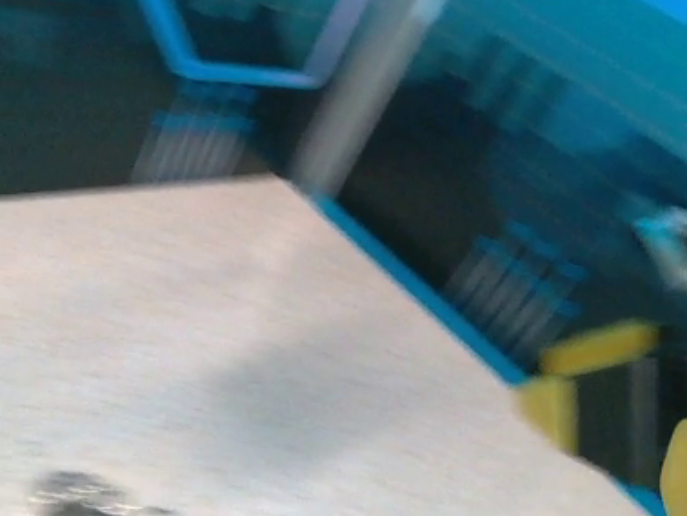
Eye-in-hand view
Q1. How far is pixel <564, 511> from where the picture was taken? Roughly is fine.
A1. 27 inches

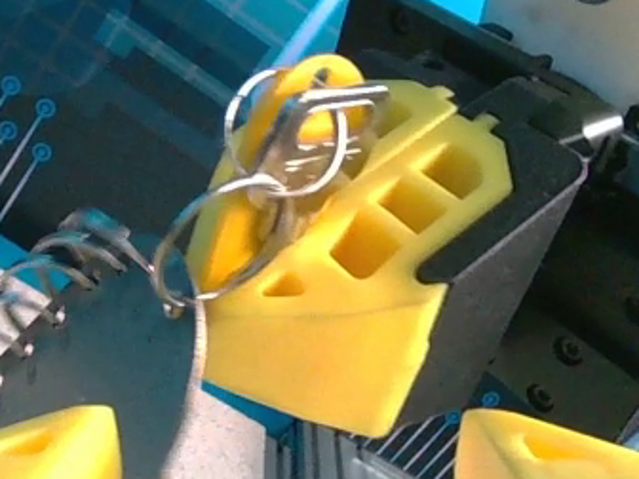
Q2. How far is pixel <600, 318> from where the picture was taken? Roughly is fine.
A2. 6 inches

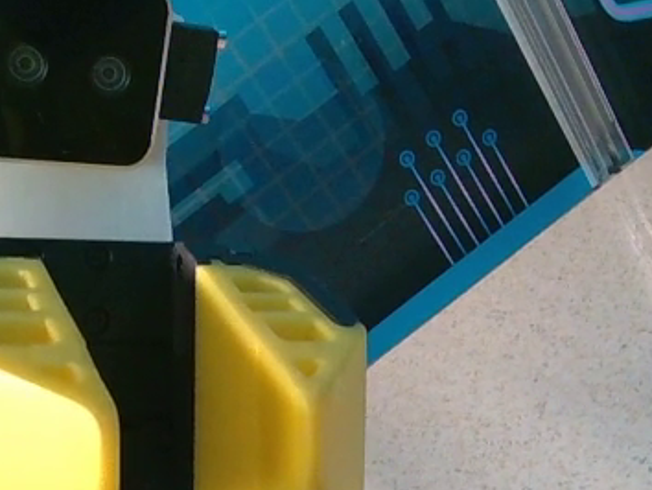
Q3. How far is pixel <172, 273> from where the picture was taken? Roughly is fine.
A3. 7 inches

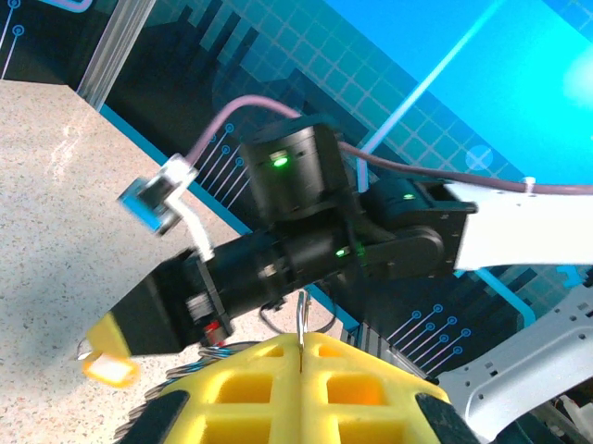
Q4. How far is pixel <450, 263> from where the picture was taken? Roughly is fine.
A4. 10 inches

